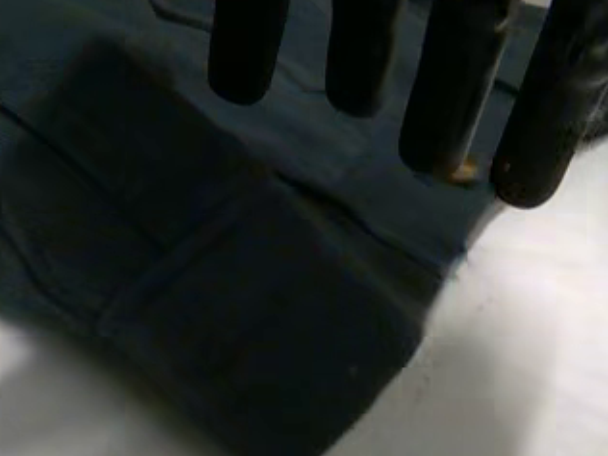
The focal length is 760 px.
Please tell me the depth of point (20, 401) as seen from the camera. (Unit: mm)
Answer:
Roughly 125mm
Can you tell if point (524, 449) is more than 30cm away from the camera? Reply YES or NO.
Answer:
NO
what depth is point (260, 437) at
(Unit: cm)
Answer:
Roughly 12.2cm
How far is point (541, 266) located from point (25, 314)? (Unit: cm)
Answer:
Roughly 15.8cm
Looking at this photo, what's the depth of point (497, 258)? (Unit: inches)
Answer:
Roughly 9.2in
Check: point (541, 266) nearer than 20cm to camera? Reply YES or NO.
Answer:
NO
